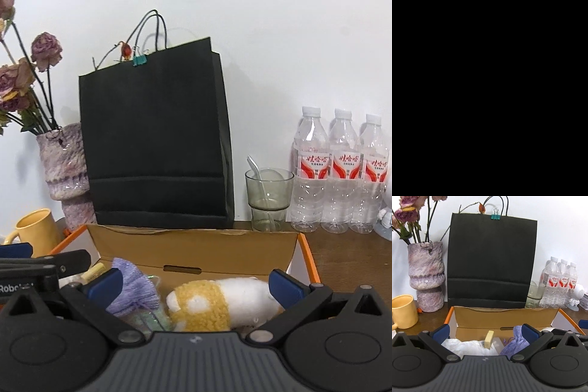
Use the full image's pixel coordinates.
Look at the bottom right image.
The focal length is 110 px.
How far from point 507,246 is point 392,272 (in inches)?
20.80

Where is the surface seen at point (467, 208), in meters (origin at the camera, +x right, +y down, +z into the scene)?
(-0.079, -0.314, 0.318)

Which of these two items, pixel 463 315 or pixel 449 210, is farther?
pixel 449 210

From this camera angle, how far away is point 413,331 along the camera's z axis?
0.850 ft

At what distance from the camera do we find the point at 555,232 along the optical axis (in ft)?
1.238

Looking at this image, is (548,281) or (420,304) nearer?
(420,304)

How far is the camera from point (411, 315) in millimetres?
274

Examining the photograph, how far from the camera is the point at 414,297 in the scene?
43.8cm

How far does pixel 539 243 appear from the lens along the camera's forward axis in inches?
15.74

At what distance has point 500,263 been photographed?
314 millimetres

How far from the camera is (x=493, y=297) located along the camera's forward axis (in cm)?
35.2

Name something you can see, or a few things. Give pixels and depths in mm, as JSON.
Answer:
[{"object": "yellow mug", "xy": [403, 312], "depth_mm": 245}, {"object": "purple vase", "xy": [426, 276], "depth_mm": 297}, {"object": "black paper bag", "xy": [491, 264], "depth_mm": 314}]

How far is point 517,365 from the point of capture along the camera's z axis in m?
0.051

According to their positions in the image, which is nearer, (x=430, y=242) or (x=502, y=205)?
(x=430, y=242)

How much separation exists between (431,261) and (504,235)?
225 millimetres

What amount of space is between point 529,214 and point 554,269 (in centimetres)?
24.2

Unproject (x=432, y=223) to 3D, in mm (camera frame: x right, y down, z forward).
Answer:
(-221, -279, 333)
